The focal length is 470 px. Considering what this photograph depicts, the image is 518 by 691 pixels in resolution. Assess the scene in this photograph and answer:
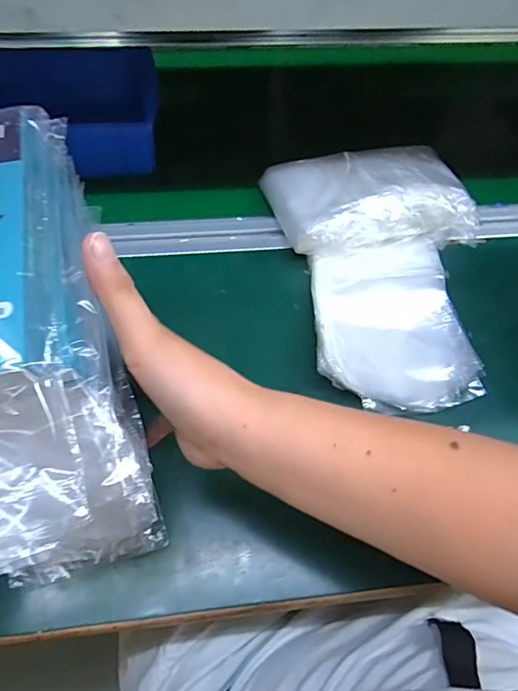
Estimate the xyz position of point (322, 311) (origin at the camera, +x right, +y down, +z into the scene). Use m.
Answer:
(0.053, -0.029, 0.396)

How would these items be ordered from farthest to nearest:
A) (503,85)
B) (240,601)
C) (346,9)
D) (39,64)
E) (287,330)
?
(503,85) → (346,9) → (39,64) → (287,330) → (240,601)

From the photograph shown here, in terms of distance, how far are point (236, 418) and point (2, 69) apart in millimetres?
483

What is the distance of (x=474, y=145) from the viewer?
103.8cm

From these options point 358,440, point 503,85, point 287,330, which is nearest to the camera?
point 358,440

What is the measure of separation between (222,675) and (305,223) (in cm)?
37.4

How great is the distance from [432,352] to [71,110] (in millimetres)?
460

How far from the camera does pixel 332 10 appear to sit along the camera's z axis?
2.093 feet

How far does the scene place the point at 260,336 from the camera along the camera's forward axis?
40.6 centimetres

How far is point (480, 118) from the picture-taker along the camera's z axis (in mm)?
983

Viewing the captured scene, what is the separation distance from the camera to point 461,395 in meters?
0.37

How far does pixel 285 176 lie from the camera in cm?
46.5

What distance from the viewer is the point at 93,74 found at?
509mm

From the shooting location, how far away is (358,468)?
229mm

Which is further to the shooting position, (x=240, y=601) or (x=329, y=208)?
(x=329, y=208)

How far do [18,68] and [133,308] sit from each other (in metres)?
0.42

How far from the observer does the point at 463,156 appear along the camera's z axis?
107.2 centimetres

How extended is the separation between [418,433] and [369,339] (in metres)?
0.16

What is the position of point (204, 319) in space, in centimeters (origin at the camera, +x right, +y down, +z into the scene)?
(-4.7, -2.3, 41.2)

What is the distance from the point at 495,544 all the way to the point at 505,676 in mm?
190

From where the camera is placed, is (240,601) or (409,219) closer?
(240,601)

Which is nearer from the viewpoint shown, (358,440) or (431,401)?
(358,440)

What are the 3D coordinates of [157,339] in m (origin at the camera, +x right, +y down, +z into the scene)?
(-0.049, -0.003, 0.228)
